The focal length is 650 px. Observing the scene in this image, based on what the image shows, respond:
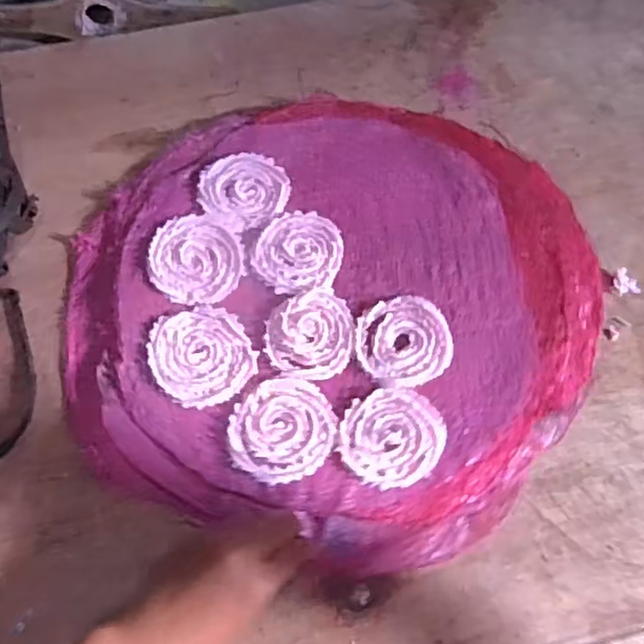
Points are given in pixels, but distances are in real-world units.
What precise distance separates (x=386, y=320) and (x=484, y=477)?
0.465ft

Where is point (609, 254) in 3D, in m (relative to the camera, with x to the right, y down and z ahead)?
(0.252, -0.059, 0.573)

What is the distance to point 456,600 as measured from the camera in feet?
1.492

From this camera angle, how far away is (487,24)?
680 millimetres

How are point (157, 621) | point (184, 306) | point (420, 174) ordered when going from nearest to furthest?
1. point (157, 621)
2. point (184, 306)
3. point (420, 174)

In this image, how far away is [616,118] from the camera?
2.062 ft

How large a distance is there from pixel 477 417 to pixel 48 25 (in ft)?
1.972

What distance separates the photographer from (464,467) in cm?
48.0

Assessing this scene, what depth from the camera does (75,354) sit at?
0.518 m

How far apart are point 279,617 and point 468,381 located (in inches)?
8.66

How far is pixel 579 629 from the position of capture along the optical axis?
1.477ft

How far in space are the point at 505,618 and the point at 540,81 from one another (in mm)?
490

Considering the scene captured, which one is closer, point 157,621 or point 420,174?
point 157,621

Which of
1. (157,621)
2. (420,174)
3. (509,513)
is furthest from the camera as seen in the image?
(420,174)

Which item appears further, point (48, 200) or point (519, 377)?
point (48, 200)

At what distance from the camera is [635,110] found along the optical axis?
2.072 ft

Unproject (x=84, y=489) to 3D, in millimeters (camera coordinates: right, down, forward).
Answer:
(-174, 123, 477)

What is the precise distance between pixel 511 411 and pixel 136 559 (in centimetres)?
29.6

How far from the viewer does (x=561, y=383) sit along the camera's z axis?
1.665ft

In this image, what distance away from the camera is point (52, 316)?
533 millimetres

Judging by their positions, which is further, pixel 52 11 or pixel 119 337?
pixel 52 11

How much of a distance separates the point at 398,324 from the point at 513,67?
32.5cm

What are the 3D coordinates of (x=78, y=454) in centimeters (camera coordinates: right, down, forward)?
(-18.1, 9.8, 48.5)
